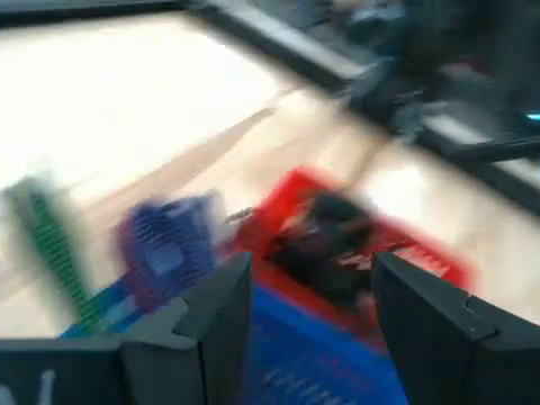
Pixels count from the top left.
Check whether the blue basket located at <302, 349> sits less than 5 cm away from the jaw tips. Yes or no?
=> no
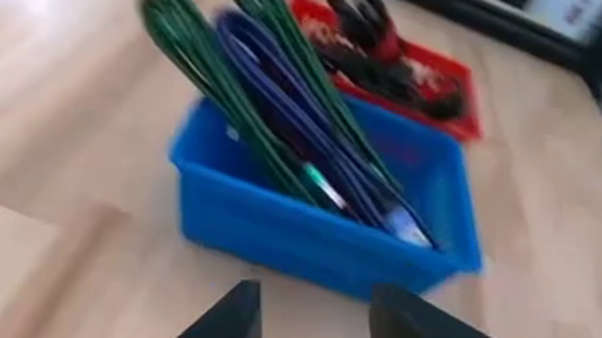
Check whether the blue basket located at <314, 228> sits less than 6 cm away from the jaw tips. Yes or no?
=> no
